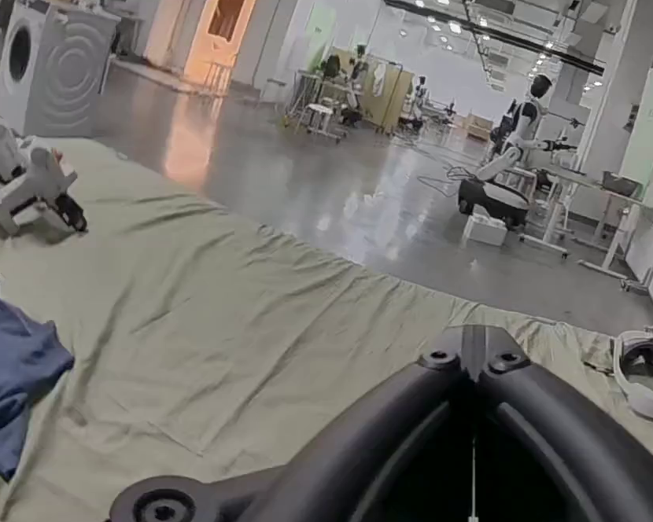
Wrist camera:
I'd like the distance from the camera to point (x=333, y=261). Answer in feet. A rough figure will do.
4

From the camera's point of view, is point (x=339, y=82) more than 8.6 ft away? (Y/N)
Y.

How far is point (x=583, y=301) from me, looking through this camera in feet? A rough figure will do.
9

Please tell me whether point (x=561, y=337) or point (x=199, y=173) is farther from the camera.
point (x=199, y=173)

